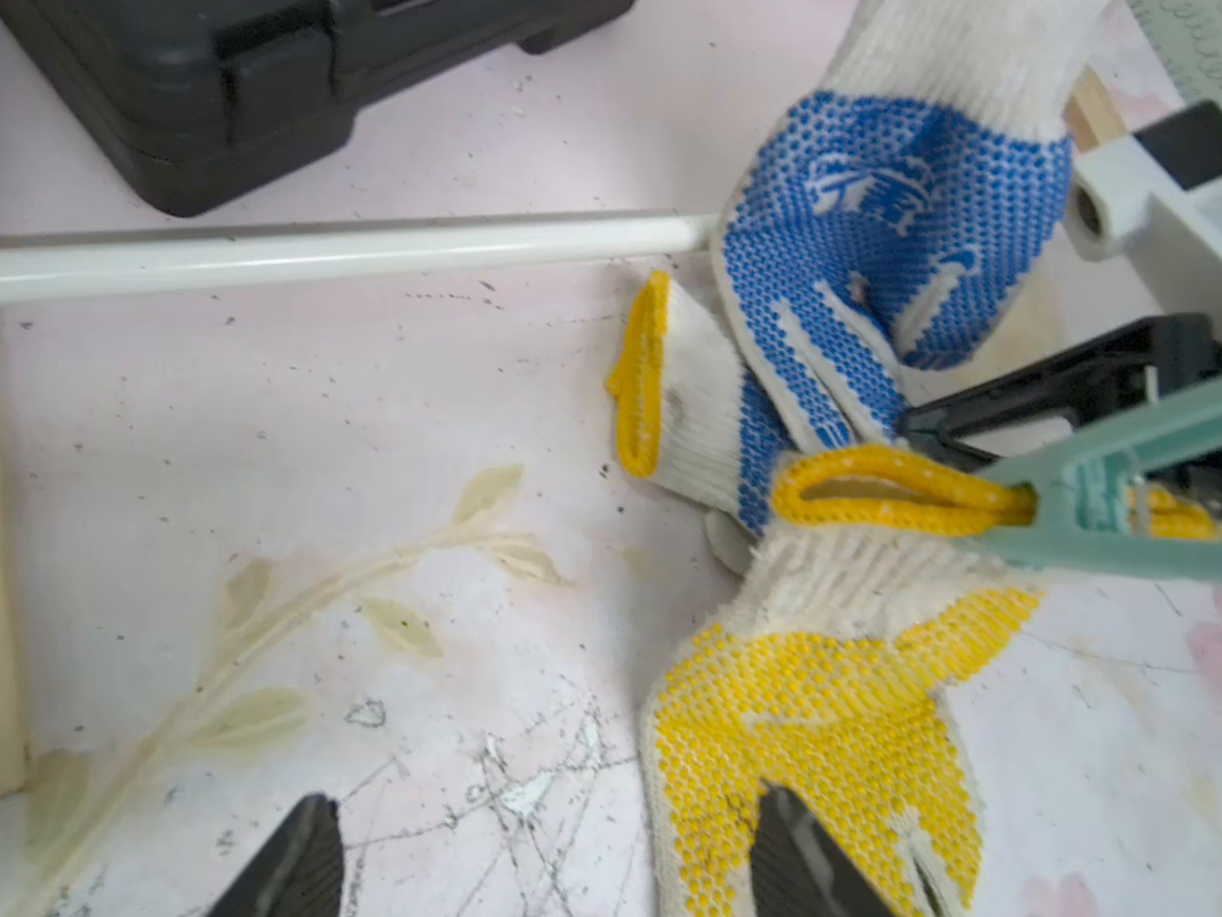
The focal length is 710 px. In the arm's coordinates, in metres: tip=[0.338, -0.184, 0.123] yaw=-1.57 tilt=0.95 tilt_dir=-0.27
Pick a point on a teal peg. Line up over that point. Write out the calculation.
Teal peg: pixel (1100, 494)
Spot straight below the gripper: (405, 808)
Gap right in the image ≈ 0.109 m
Gap up in the image ≈ 0.053 m
Image right, in the arm's axes = (cos(yaw), sin(yaw)) = (cos(-1.57), sin(-1.57)) = (0.001, -1.000)
Image up, in the arm's axes = (-sin(yaw), cos(yaw)) = (1.000, 0.001)
Move = gap right × image right + gap up × image up = 0.109 × (0.001, -1.000) + 0.053 × (1.000, 0.001) = (0.053, -0.109) m
New position = tip + move = (0.338, -0.184) + (0.053, -0.109) = (0.391, -0.293) m
Length of the move = √(0.053² + (-0.109)²) = 0.121 m
Lined up already (within 0.02 m)? 0.121 ≥ 0.02, so no
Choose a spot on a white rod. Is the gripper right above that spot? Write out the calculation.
White rod: pixel (317, 250)
Spot straight below the gripper: (405, 808)
Gap right in the image ≈ -0.042 m
Gap up in the image ≈ 0.137 m
Image right, in the arm's axes = (cos(yaw), sin(yaw)) = (cos(-1.57), sin(-1.57)) = (0.001, -1.000)
Image up, in the arm's axes = (-sin(yaw), cos(yaw)) = (1.000, 0.001)
Move = gap right × image right + gap up × image up = -0.042 × (0.001, -1.000) + 0.137 × (1.000, 0.001) = (0.137, 0.042) m
New position = tip + move = (0.338, -0.184) + (0.137, 0.042) = (0.475, -0.142) m
Length of the move = √(0.137² + 0.042²) = 0.143 m
Lined up (within 0.02 m)? 0.143 ≥ 0.02, so no
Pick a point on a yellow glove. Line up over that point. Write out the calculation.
Yellow glove: pixel (809, 758)
Spot straight below the gripper: (405, 808)
Gap right in the image ≈ 0.123 m
Gap up in the image ≈ 0.011 m
Image right, in the arm's axes = (cos(yaw), sin(yaw)) = (cos(-1.57), sin(-1.57)) = (0.001, -1.000)
Image up, in the arm's axes = (-sin(yaw), cos(yaw)) = (1.000, 0.001)
Move = gap right × image right + gap up × image up = 0.123 × (0.001, -1.000) + 0.011 × (1.000, 0.001) = (0.011, -0.123) m
New position = tip + move = (0.338, -0.184) + (0.011, -0.123) = (0.349, -0.307) m
Length of the move = √(0.011² + (-0.123)²) = 0.123 m
Lined up already (within 0.02 m)? 0.123 ≥ 0.02, so no
